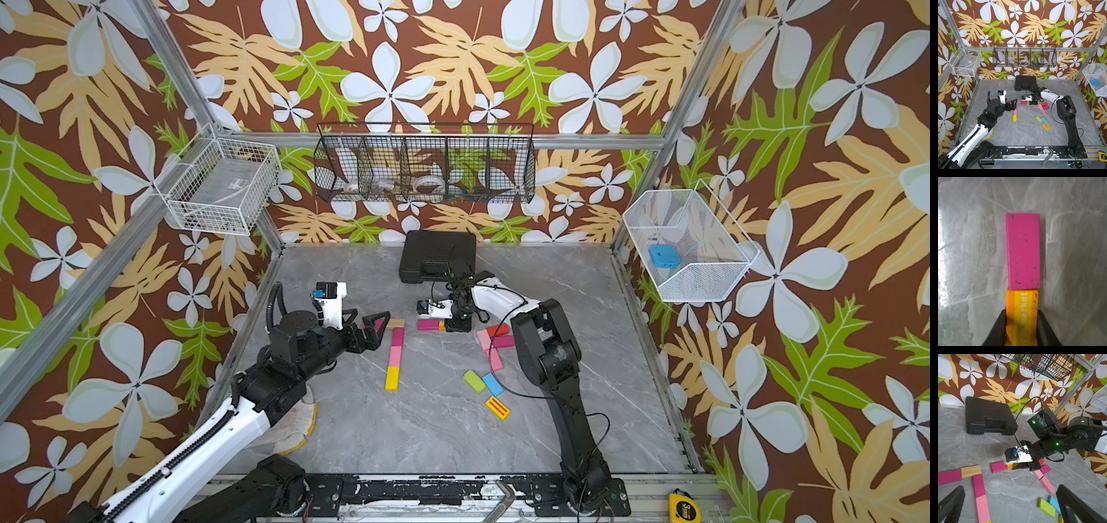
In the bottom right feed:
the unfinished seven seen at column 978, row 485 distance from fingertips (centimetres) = 23
